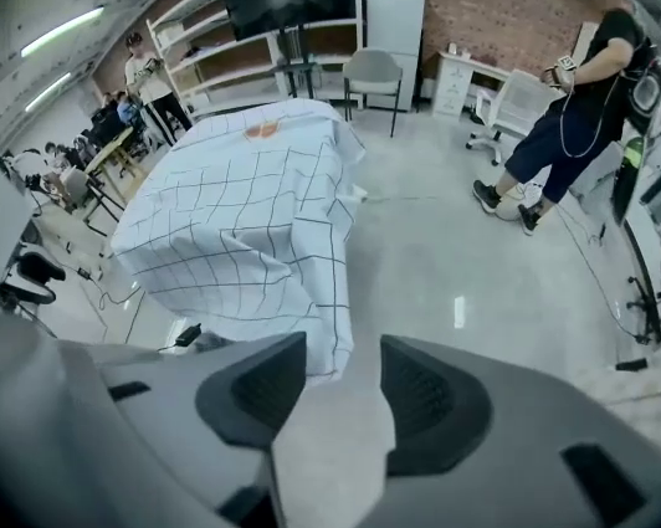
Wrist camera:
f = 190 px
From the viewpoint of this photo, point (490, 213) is one hundred centimetres away.
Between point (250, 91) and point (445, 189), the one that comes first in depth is point (445, 189).
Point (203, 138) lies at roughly fifty-three centimetres from the camera.
